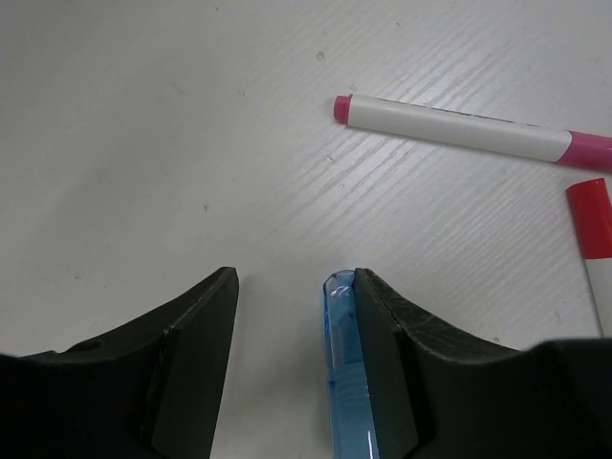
Prompt: Quick one: depth of the spot at (359,153)?
Response: Estimated at 16.4 cm.

Prompt: Which sits in front relative to the camera, the spot at (459,263) or the spot at (117,205)?
Response: The spot at (459,263), I think.

Prompt: How far does the red-capped pen at pixel (593,220) lie from the point of view of this shot?
Response: Estimated at 14.3 cm.

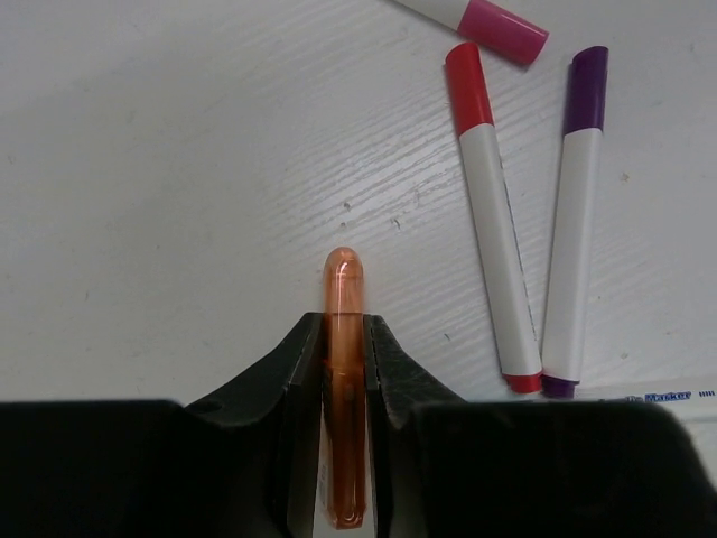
Prompt: Quick one: depth of the purple-capped pen at pixel (571,213)?
Response: Estimated at 15.4 cm.

Prompt: Which sits in front relative to the camera, the pink-capped pen at pixel (489,21) or the spot at (259,383)?
Response: The spot at (259,383), I think.

Prompt: How far does the spot at (455,110) lie from the point of view of this shot?
Response: Estimated at 15.8 cm.

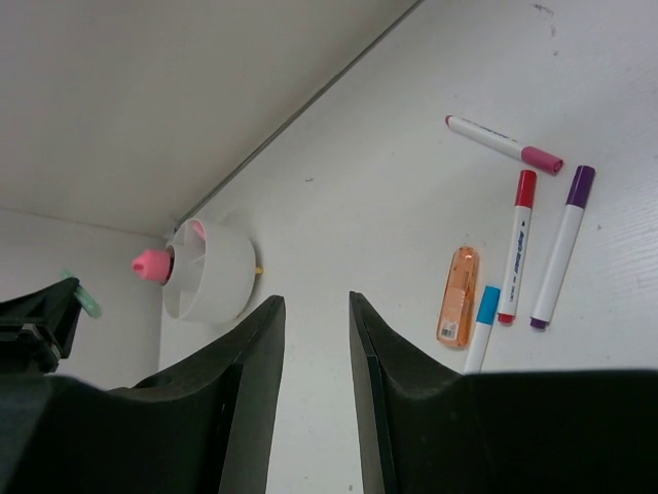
Prompt: Quick one: depth of the spot at (501,173)?
Response: Estimated at 34.6 cm.

Prompt: Which sits in front relative to the camera, the orange capsule at pixel (460,293) or the spot at (638,199)?
Response: The spot at (638,199), I think.

Prompt: How far does the spot at (466,233) lie from the point of view of this shot?
Response: Estimated at 36.0 cm.

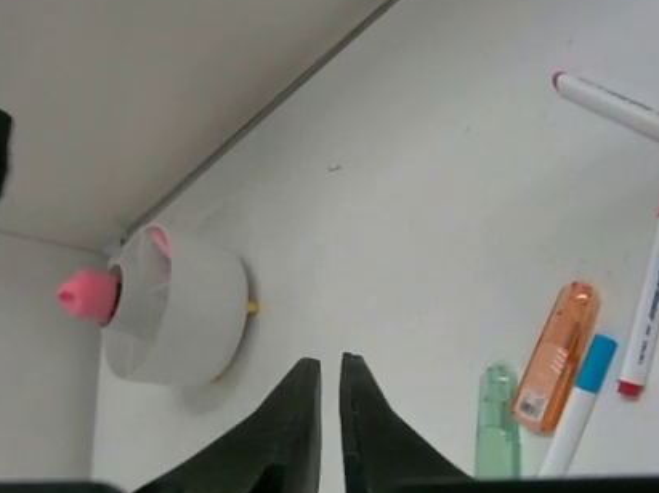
Prompt: Quick one: depth of the green capsule at pixel (496,420)?
Response: Estimated at 36.7 cm.

Prompt: Which sits in front relative to the camera, the orange capsule at pixel (557,356) or the bowl at pixel (175,311)?
Response: The orange capsule, I think.

Prompt: How far does the spot at (526,29) lie from the point of view of this shot?
Response: Estimated at 43.1 cm.

